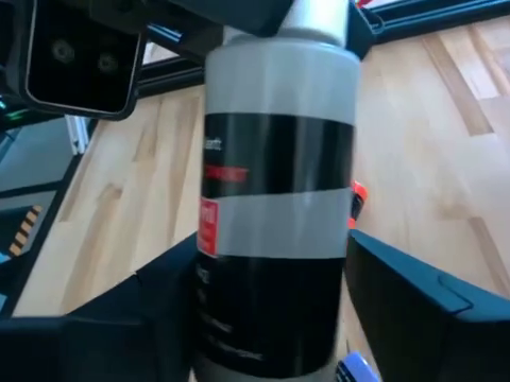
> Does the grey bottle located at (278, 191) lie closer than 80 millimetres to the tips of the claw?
yes
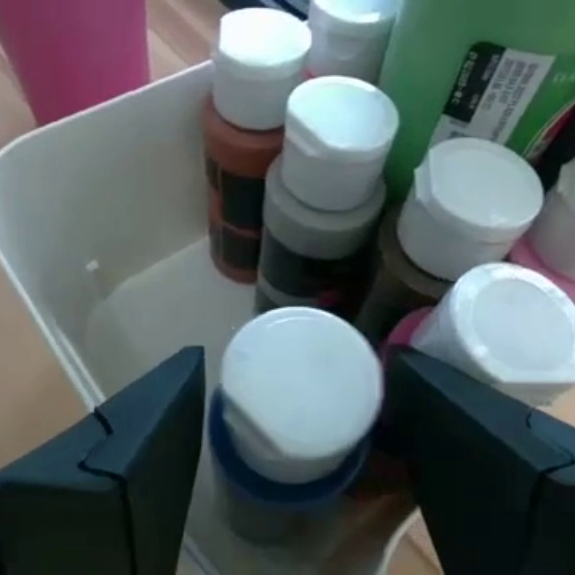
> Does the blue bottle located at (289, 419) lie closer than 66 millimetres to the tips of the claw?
yes
